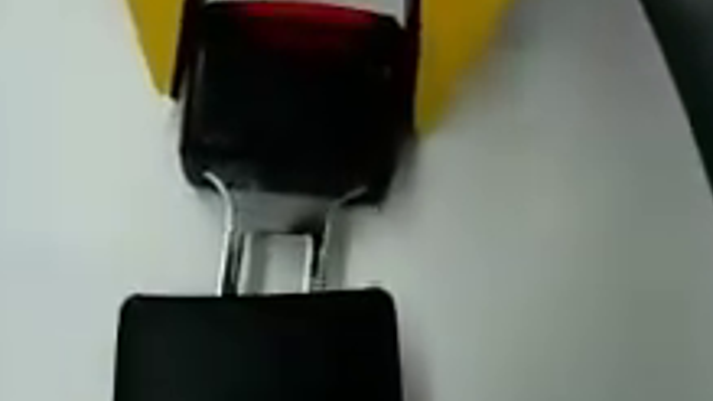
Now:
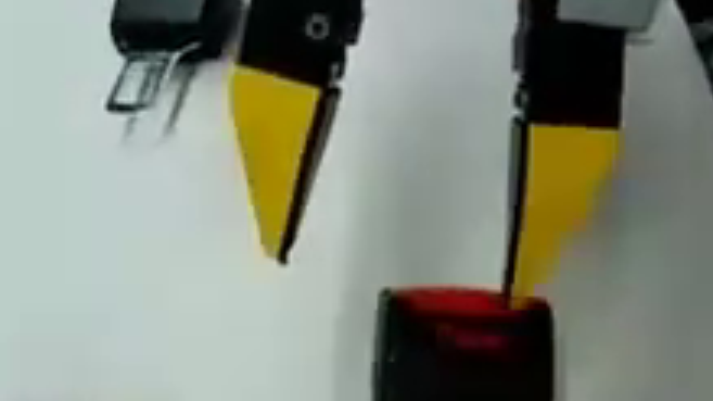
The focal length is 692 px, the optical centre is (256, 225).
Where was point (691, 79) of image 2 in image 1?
out of view
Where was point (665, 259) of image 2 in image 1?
[544, 70]
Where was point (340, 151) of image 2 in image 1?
out of view
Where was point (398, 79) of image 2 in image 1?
out of view
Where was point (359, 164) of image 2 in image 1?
out of view
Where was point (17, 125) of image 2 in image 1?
out of view
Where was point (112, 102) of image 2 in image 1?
out of view
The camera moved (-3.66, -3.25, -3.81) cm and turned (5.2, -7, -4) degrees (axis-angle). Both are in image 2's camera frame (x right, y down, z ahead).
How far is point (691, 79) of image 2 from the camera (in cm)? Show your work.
Same point in image 1: out of view, so can't triangulate
Estimated depth ≈ 25.0 cm
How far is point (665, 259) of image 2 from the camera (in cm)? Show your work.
Same point in image 1: (544, 70)
Lens distortion: too large to triangulate
Estimated depth ≈ 20.7 cm
